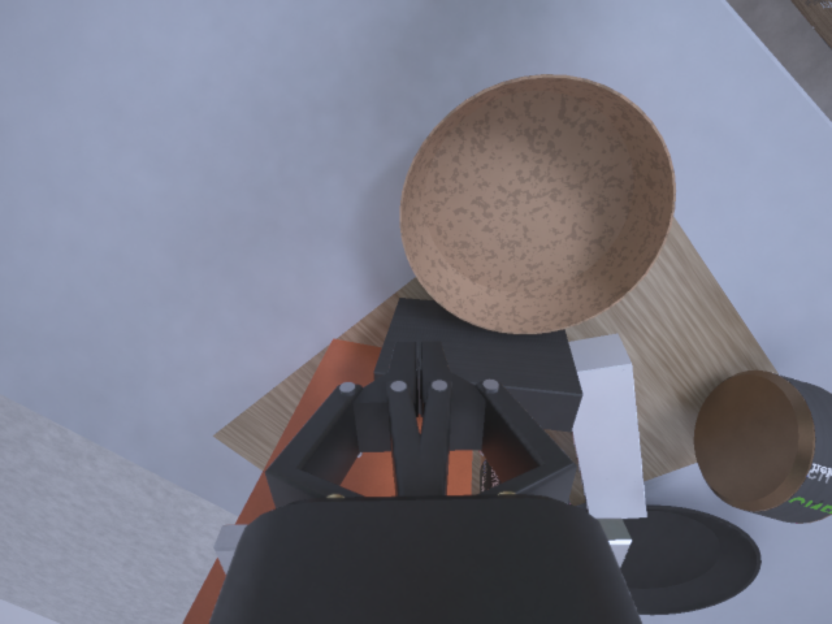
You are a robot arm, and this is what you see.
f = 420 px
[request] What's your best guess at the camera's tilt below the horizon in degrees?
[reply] 57
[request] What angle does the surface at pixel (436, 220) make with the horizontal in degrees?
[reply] 0
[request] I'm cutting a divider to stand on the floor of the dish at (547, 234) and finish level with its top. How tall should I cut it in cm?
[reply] 3.5
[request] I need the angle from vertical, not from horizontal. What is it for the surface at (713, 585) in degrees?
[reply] 62
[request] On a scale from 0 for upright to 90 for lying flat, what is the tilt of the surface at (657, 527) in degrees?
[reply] 90
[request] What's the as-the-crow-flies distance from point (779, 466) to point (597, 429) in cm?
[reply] 9.3
